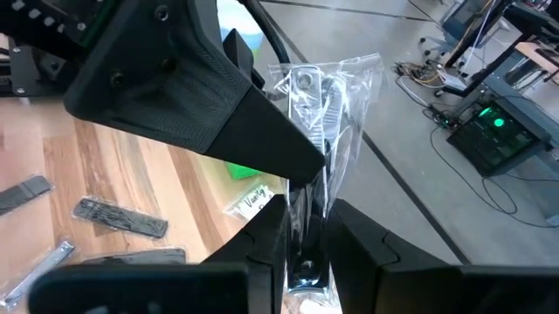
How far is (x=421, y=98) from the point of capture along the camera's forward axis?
3020 mm

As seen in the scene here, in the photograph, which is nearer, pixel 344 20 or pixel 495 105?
pixel 495 105

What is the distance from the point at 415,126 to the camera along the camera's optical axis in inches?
104.94

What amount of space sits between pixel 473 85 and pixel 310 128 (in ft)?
11.52

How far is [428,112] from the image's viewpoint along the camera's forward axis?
290.5cm

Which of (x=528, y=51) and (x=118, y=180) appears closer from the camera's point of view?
(x=118, y=180)

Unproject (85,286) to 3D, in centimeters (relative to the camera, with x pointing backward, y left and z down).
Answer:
(-3.6, 2.5, 1.6)

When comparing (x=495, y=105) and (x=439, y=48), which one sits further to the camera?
(x=439, y=48)

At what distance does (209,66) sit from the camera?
0.311 ft

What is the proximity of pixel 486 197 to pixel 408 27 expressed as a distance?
121.37 inches

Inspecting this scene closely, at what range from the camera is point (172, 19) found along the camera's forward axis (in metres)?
0.09

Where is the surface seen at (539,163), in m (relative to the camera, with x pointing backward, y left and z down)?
(-2.984, -2.753, 0.054)

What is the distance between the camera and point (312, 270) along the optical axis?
10.2 cm

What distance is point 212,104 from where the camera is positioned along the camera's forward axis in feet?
0.31

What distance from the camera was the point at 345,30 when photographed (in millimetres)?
3562

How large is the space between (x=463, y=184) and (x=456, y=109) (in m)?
0.90

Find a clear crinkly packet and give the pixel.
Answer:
(327, 97)

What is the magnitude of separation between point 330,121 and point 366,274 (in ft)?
0.16
